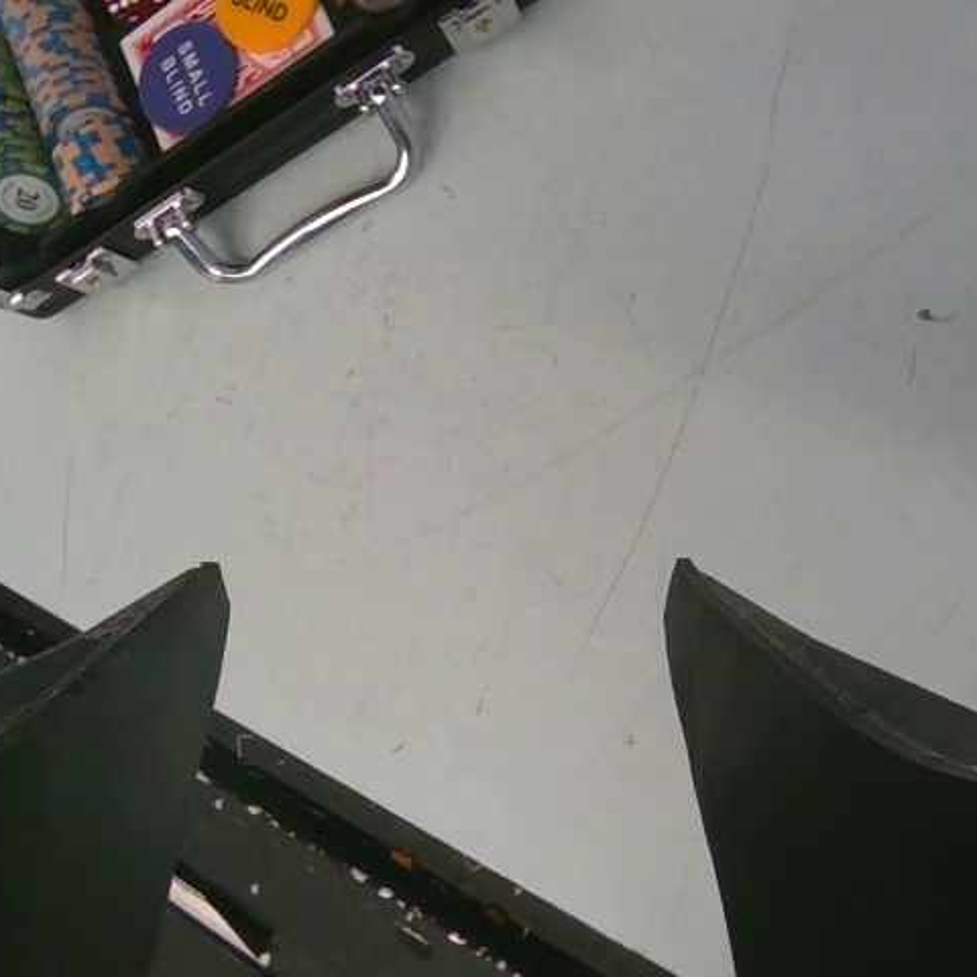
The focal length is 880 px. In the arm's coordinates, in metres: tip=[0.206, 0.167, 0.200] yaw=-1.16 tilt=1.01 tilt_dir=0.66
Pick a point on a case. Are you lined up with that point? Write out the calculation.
Case: pixel (345, 82)
Spot straight below the gripper: (628, 566)
Error right in the image ≈ -0.099 m
Error up in the image ≈ 0.185 m
Image right, in the arm's axes = (cos(yaw), sin(yaw)) = (cos(-1.16), sin(-1.16)) = (0.399, -0.917)
Image up, in the arm's axes = (-sin(yaw), cos(yaw)) = (0.917, 0.399)
Move = error right × image right + error up × image up = -0.099 × (0.399, -0.917) + 0.185 × (0.917, 0.399) = (0.130, 0.165) m
Target = tip + move = (0.206, 0.167) + (0.130, 0.165) = (0.336, 0.332) m
Distance to move = √(0.130² + 0.165²) = 0.210 m
Lined up (within 0.02 m)? 0.210 ≥ 0.02, so no
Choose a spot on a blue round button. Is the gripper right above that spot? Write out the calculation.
Blue round button: pixel (188, 76)
Spot straight below the gripper: (628, 566)
Error right in the image ≈ -0.176 m
Error up in the image ≈ 0.204 m
Image right, in the arm's axes = (cos(yaw), sin(yaw)) = (cos(-1.16), sin(-1.16)) = (0.399, -0.917)
Image up, in the arm's axes = (-sin(yaw), cos(yaw)) = (0.917, 0.399)
Move = error right × image right + error up × image up = -0.176 × (0.399, -0.917) + 0.204 × (0.917, 0.399) = (0.117, 0.243) m
Target = tip + move = (0.206, 0.167) + (0.117, 0.243) = (0.323, 0.410) m
Distance to move = √(0.117² + 0.243²) = 0.270 m
Lined up (within 0.02 m)? 0.270 ≥ 0.02, so no
